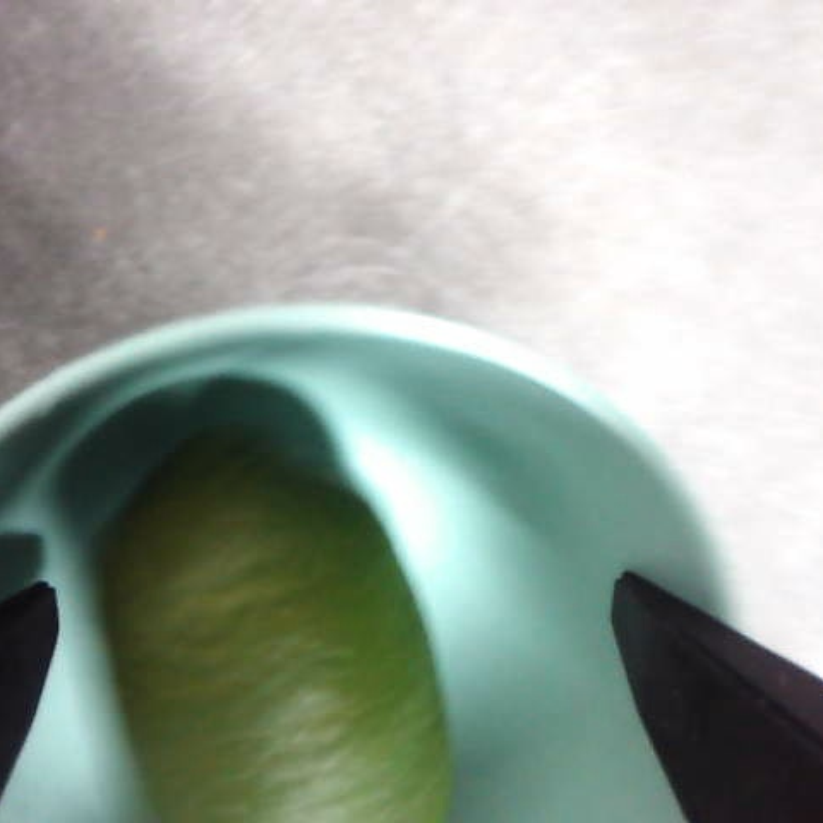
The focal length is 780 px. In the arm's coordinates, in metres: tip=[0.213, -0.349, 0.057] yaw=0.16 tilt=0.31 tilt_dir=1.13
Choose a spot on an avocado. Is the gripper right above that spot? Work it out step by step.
Avocado: at (276, 671)
Going straight down, the gripper lands at: (345, 599)
Gap right in the picture ≈ -0.012 m
Gap up in the picture ≈ -0.006 m
Picture right, in the arm's axes = (cos(yaw), sin(yaw)) = (cos(0.16), sin(0.16)) = (0.987, 0.159)
Picture up, in the arm's axes = (-sin(yaw), cos(yaw)) = (-0.159, 0.987)
Move = gap right * picture right + gap up * picture up = -0.012 * (0.987, 0.159) + (-0.006) * (-0.159, 0.987) = (-0.011, -0.008) m
Goal = tip + move = (0.213, -0.349) + (-0.011, -0.008) = (0.202, -0.357) m
Length of the move = sqrt((-0.011)^2 + (-0.008)^2) = 0.014 m
Lined up (within 0.02 m)? 0.014 < 0.02, so yes
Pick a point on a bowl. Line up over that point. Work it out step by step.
Bowl: at (532, 516)
Going straight down, the gripper lands at: (345, 599)
Gap right in the picture ≈ 0.040 m
Gap up in the picture ≈ 0.007 m
Picture right, in the arm's axes = (cos(yaw), sin(yaw)) = (cos(0.16), sin(0.16)) = (0.987, 0.159)
Picture up, in the arm's axes = (-sin(yaw), cos(yaw)) = (-0.159, 0.987)
Move = gap right * picture right + gap up * picture up = 0.040 * (0.987, 0.159) + 0.007 * (-0.159, 0.987) = (0.038, 0.013) m
Goal = tip + move = (0.213, -0.349) + (0.038, 0.013) = (0.251, -0.336) m
Length of the move = sqrt(0.038^2 + 0.013^2) = 0.040 m
Lined up before moving (within 0.02 m)? 0.040 >= 0.02, so no
